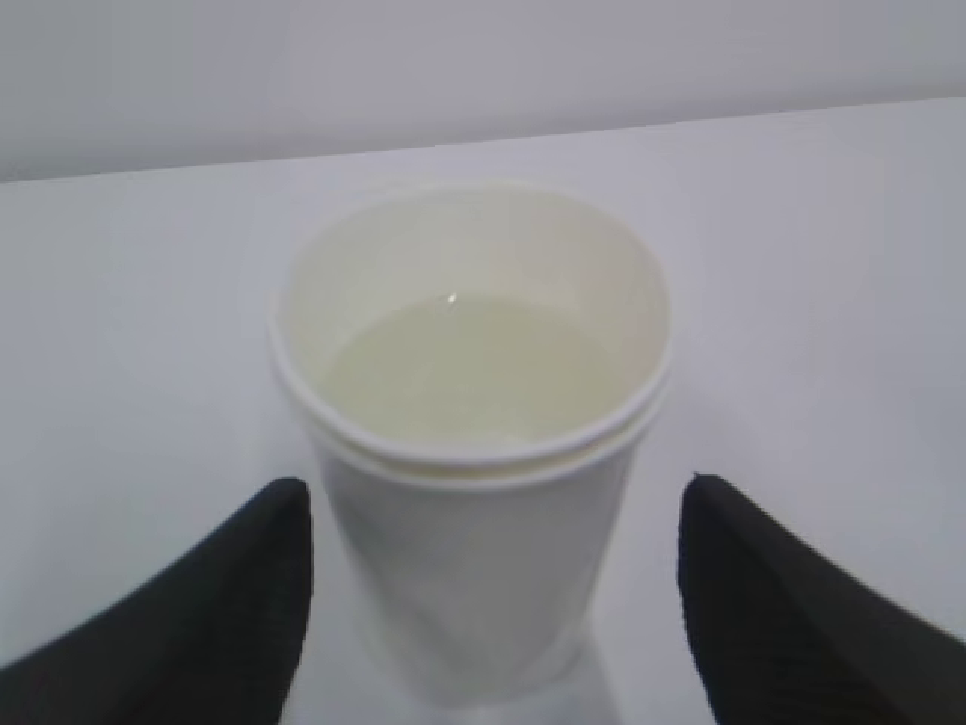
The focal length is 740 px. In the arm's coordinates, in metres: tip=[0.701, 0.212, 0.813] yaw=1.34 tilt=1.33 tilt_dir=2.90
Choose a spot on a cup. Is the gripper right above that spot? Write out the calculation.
Cup: at (474, 591)
Where the gripper would land: (485, 699)
Offset right in the image ≈ -0.003 m
Offset up in the image ≈ 0.024 m
Image right, in the arm's axes = (cos(yaw), sin(yaw)) = (cos(1.34), sin(1.34)) = (0.229, 0.973)
Image up, in the arm's axes = (-sin(yaw), cos(yaw)) = (-0.973, 0.229)
Move = offset right × image right + offset up × image up = -0.003 × (0.229, 0.973) + 0.024 × (-0.973, 0.229) = (-0.024, 0.003) m
New position = tip + move = (0.701, 0.212) + (-0.024, 0.003) = (0.677, 0.215) m
Distance to move = √((-0.024)² + 0.003²) = 0.024 m
Lined up (within 0.02 m)? 0.024 ≥ 0.02, so no
